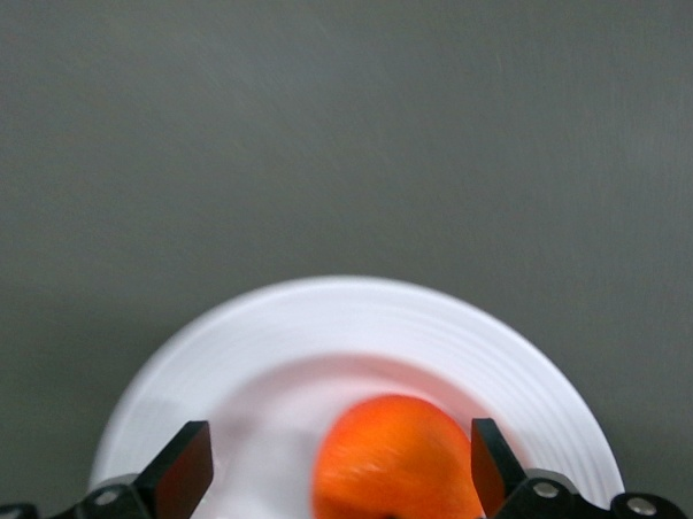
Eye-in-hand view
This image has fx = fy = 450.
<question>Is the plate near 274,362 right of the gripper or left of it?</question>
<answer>Left</answer>
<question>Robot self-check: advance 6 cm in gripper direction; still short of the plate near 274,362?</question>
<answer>No</answer>
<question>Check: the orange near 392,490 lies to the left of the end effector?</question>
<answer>No</answer>
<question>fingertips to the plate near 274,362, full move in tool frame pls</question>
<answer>Left: 3.3 cm; up: 2.3 cm; forward: 3.6 cm</answer>
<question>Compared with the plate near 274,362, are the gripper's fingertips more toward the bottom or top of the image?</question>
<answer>Bottom</answer>
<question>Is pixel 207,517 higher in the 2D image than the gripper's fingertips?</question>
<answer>No</answer>
